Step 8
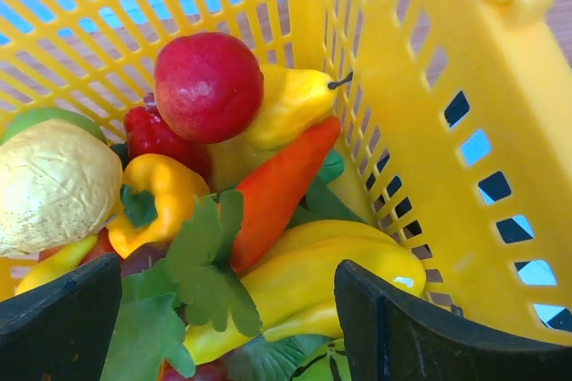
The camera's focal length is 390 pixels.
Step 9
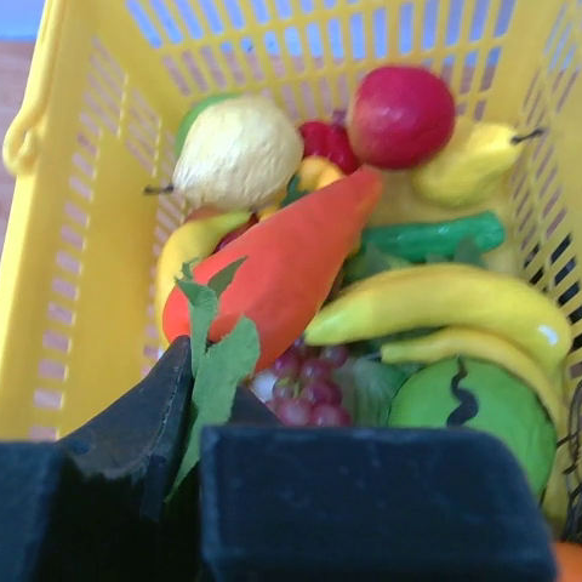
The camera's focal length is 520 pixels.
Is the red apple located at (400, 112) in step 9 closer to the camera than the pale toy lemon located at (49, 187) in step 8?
no

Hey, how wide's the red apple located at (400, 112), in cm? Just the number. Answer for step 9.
6.9

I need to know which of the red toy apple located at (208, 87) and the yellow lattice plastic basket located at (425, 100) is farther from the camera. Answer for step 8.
red toy apple

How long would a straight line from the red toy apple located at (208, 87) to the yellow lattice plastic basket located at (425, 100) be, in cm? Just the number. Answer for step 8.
12.7

